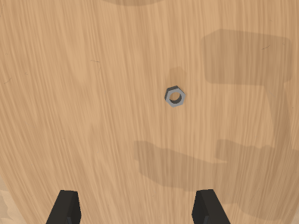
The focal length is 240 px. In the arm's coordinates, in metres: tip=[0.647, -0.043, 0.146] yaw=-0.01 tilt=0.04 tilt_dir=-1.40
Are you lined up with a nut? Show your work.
Nut: pixel (176, 101)
Spot straight below the gripper: (133, 127)
Error right in the picture ≈ 0.031 m
Error up in the picture ≈ 0.022 m
Picture right, in the arm's axes = (cos(yaw), sin(yaw)) = (cos(-0.01), sin(-0.01)) = (1.000, -0.010)
Picture up, in the arm's axes = (-sin(yaw), cos(yaw)) = (0.010, 1.000)
Move = error right × picture right + error up × picture up = 0.031 × (1.000, -0.010) + 0.022 × (0.010, 1.000) = (0.031, 0.022) m
Goal = tip + move = (0.647, -0.043) + (0.031, 0.022) = (0.678, -0.021) m
Distance to move = √(0.031² + 0.022²) = 0.038 m
Lined up (within 0.02 m)? 0.038 ≥ 0.02, so no
